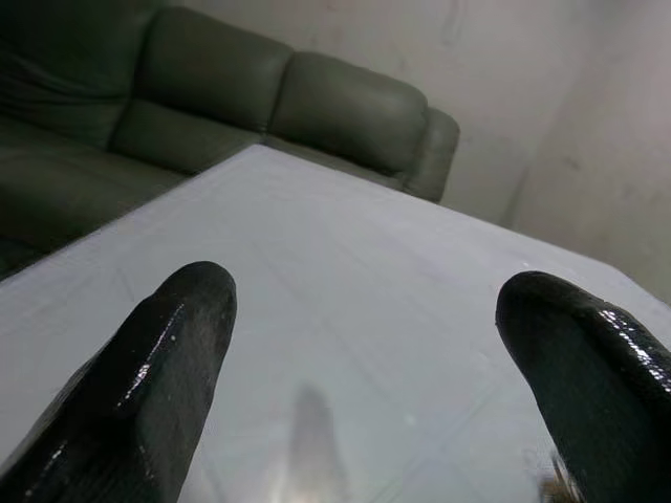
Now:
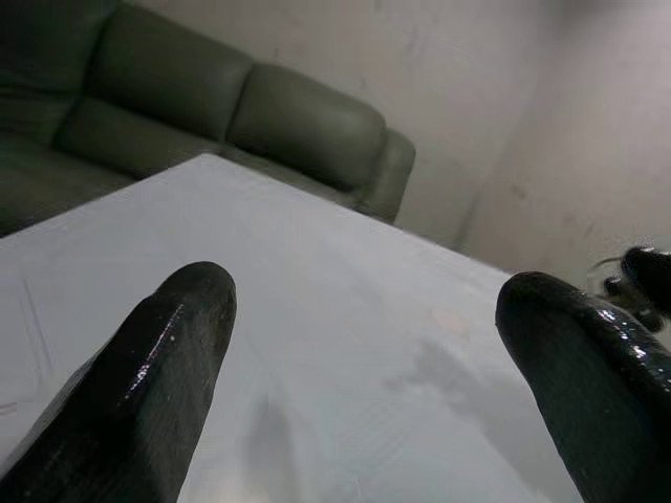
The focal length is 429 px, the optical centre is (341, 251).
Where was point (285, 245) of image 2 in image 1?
[338, 231]
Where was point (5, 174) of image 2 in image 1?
[72, 178]
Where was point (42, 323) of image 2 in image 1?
hidden
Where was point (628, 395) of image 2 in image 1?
on the gripper
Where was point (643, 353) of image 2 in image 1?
on the gripper
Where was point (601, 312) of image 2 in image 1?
on the gripper
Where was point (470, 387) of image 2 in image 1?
hidden
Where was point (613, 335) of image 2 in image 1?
on the gripper
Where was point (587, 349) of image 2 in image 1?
on the gripper
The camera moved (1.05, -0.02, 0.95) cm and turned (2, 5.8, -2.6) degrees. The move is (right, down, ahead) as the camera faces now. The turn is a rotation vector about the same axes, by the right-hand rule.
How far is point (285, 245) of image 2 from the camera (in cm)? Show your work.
Same point in image 1: (338, 231)
Lens distortion: small
Without the rotation = (338, 231) rotated by (-2, -5.8, 2.6) degrees = (295, 245)
Disparity in x = 295 - 285 = 10 px
Pixels from centre = 295 - 341 = -46 px
Depth = (focal length · move right - pixels from centre · move ahead) / disparity = (429 · 1.05 - (-46) · 0.95) / 10 = (450.45 - (-43.7)) / 10 = 494.15 / 10 = 49.4 cm
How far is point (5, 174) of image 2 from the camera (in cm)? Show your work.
Same point in image 1: (72, 178)
Lens distortion: small
Without the rotation = (72, 178) rotated by (-2, -5.8, 2.6) degrees = (13, 175)
Disparity in x = 13 - 5 = 8 px, too small to triangulate
Depth ≈ 96.4 cm
